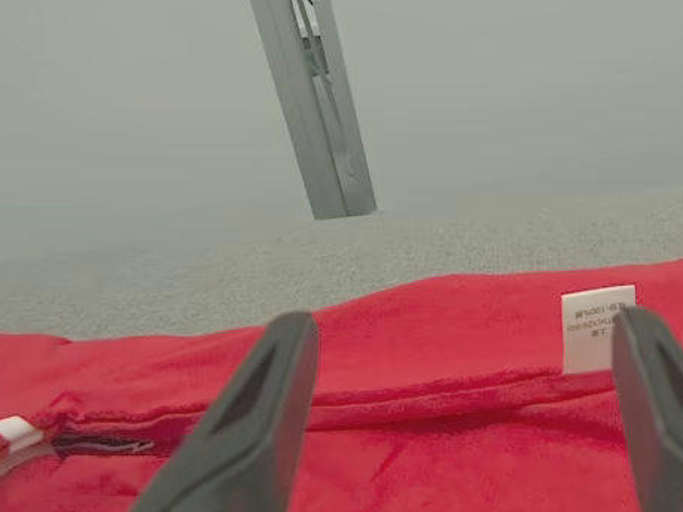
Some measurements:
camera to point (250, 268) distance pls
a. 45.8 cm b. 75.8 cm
a.
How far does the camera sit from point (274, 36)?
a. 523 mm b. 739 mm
b.
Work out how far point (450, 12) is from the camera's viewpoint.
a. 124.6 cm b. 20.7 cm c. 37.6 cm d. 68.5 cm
d.
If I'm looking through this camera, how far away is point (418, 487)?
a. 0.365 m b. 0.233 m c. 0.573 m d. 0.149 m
b.
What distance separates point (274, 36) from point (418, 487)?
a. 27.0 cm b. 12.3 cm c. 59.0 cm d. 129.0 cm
c.
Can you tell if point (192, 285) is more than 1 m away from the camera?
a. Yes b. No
b.
